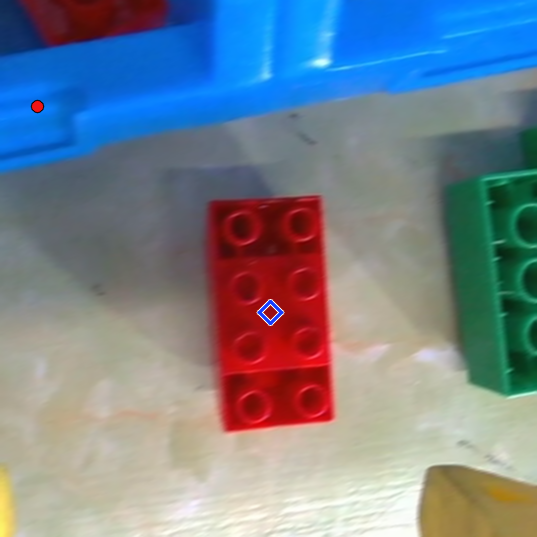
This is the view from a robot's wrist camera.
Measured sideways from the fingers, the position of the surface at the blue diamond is 0.6 inches right.
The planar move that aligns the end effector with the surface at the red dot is 1.4 inches left and 1.9 inches up.
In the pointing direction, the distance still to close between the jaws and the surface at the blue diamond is 2.5 inches.
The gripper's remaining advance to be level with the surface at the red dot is 1.9 inches.
